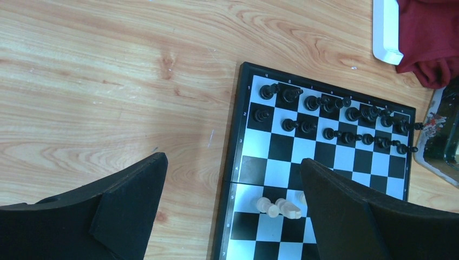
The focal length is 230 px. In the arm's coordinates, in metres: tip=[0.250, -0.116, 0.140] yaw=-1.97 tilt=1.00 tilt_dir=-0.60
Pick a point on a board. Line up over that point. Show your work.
Board: at (268, 150)
Going straight down, the gripper lands at: (201, 158)
Error right in the image ≈ 0.077 m
Error up in the image ≈ 0.011 m
Image right, in the arm's axes = (cos(yaw), sin(yaw)) = (cos(-1.97), sin(-1.97)) = (-0.389, -0.921)
Image up, in the arm's axes = (-sin(yaw), cos(yaw)) = (0.921, -0.389)
Move = error right · image right + error up · image up = 0.077 · (-0.389, -0.921) + 0.011 · (0.921, -0.389) = (-0.020, -0.075) m
Goal = tip + move = (0.250, -0.116) + (-0.020, -0.075) = (0.230, -0.191) m
Distance to move = √((-0.020)² + (-0.075)²) = 0.078 m
Already lined up (within 0.02 m)? 0.078 ≥ 0.02, so no
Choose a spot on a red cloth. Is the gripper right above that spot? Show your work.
Red cloth: at (429, 16)
Going straight down, the gripper lands at: (201, 158)
Error right in the image ≈ 0.313 m
Error up in the image ≈ 0.206 m
Image right, in the arm's axes = (cos(yaw), sin(yaw)) = (cos(-1.97), sin(-1.97)) = (-0.389, -0.921)
Image up, in the arm's axes = (-sin(yaw), cos(yaw)) = (0.921, -0.389)
Move = error right · image right + error up · image up = 0.313 · (-0.389, -0.921) + 0.206 · (0.921, -0.389) = (0.068, -0.368) m
Goal = tip + move = (0.250, -0.116) + (0.068, -0.368) = (0.318, -0.484) m
Distance to move = √(0.068² + (-0.368)²) = 0.374 m
Lined up (within 0.02 m)? 0.374 ≥ 0.02, so no
